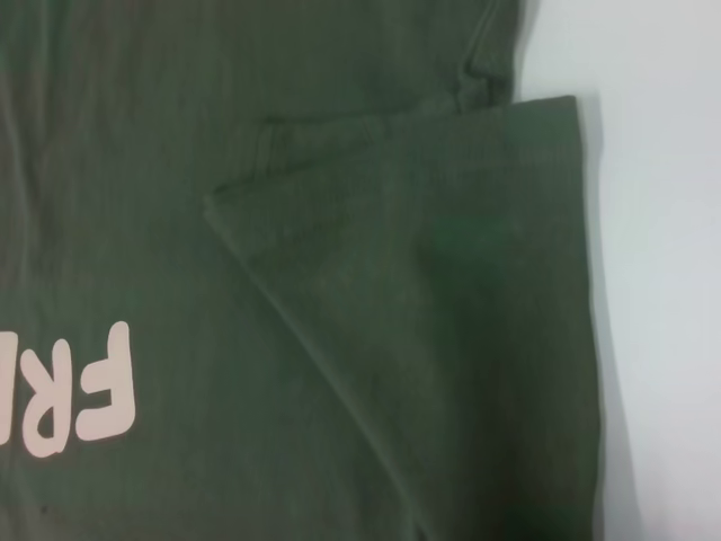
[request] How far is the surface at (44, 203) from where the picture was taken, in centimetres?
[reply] 32.6cm
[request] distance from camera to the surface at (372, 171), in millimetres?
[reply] 224mm
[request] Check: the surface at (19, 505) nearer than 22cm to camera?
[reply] no
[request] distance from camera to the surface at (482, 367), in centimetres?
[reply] 20.2cm
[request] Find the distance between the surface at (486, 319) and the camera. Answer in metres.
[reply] 0.204m
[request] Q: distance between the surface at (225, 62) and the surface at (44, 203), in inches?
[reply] 4.6in
